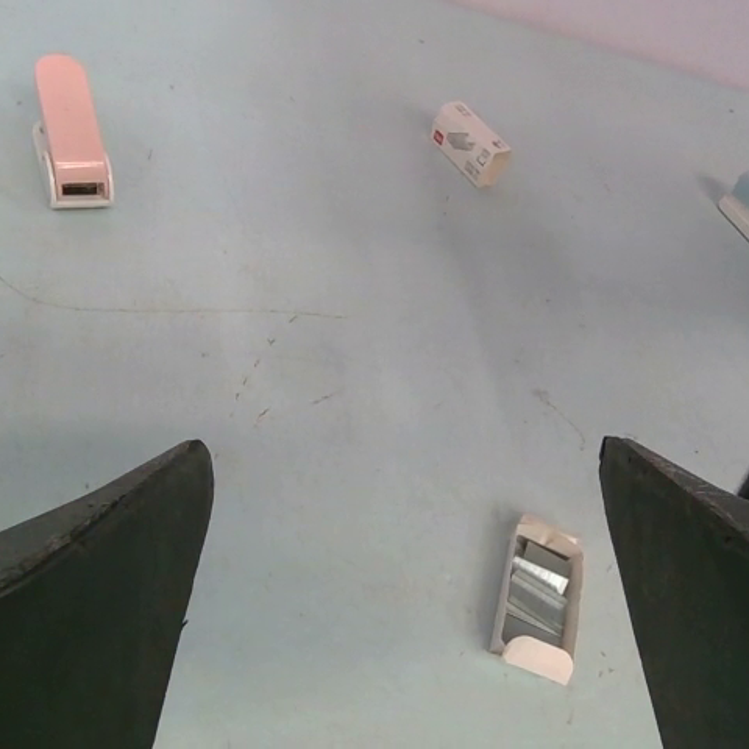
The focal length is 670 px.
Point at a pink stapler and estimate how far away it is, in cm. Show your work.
Location: (66, 133)
Edge pixels: (46, 57), (85, 206)
Size in pixels = sqrt((85 - 46)**2 + (206 - 57)**2) = 154 px
True size ~ 6.8 cm
Distance from the camera = focal length * true size / size in pixels = 670 * 6.8 / 154 = 29.6 cm
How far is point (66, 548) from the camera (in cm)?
8.8
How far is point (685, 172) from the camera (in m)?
0.583
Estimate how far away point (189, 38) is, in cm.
43.4
